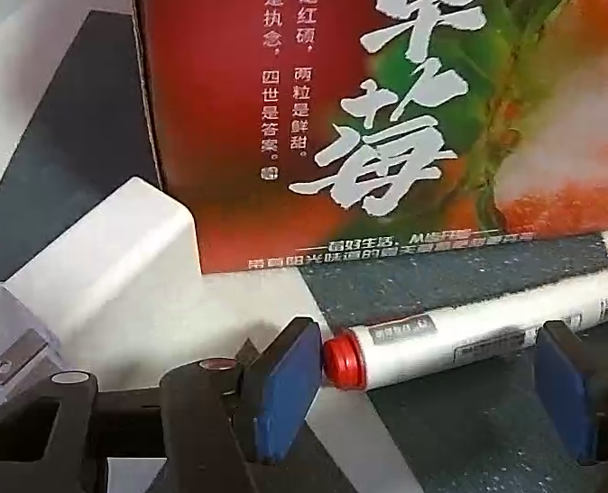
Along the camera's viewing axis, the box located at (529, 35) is 14 centimetres out.
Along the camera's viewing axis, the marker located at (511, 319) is 16 centimetres out.
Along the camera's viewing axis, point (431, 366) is 16 centimetres out.
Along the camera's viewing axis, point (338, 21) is 13 centimetres out.
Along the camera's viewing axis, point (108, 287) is 15 centimetres out.
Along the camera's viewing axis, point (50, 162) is 22 centimetres out.
